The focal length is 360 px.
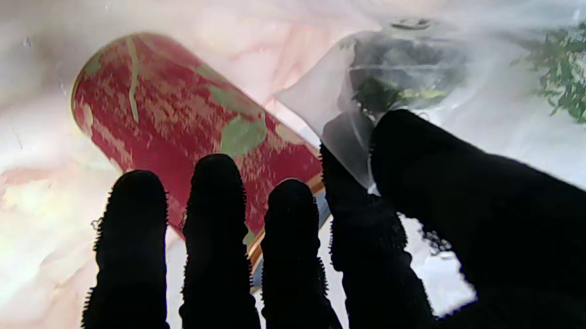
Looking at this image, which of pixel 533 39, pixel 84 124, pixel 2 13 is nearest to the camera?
pixel 2 13

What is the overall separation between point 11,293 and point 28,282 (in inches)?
0.56

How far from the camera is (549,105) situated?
60.8cm

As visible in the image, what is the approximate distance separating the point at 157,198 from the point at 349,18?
0.448m

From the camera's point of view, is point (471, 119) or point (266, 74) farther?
point (471, 119)

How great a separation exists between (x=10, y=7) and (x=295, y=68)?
0.311 meters

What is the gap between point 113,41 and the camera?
0.802ft

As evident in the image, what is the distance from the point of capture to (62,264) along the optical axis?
34.3 cm

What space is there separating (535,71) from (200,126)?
2.208ft

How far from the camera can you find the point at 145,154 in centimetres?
21.0

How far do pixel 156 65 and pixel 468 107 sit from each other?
0.535 m

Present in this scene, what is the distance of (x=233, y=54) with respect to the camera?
0.347 meters

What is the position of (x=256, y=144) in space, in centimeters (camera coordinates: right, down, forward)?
(-2.0, -1.1, 19.9)

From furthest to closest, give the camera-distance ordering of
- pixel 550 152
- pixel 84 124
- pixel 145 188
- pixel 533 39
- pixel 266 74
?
pixel 533 39, pixel 550 152, pixel 266 74, pixel 84 124, pixel 145 188

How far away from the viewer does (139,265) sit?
93 mm

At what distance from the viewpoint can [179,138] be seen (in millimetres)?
204

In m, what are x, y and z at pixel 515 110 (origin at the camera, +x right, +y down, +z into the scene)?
(0.364, -0.089, 0.602)

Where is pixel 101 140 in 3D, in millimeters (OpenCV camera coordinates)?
(-126, -16, 234)

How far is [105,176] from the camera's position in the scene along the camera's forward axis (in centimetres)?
31.7

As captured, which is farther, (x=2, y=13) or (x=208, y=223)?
(x=2, y=13)

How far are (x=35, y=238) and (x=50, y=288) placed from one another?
0.083m

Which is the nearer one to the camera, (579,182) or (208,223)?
(208,223)

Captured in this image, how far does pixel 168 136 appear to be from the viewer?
206 millimetres
